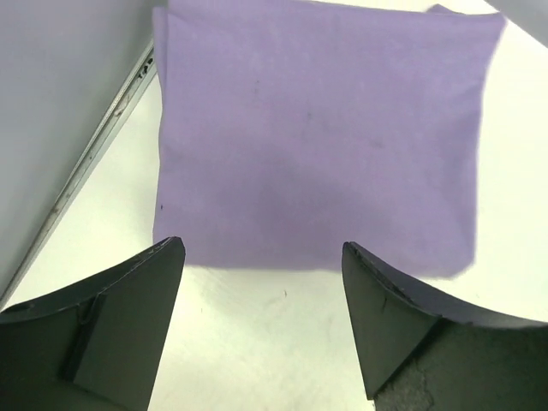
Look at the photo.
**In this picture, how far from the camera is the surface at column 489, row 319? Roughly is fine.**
about 7 centimeters

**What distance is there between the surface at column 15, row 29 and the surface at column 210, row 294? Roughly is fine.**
about 22 centimeters

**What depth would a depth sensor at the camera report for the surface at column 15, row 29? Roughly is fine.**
about 19 centimeters

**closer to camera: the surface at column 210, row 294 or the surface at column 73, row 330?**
the surface at column 73, row 330

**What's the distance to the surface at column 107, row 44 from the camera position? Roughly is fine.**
about 26 centimeters

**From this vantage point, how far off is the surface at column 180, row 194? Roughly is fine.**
about 28 centimeters

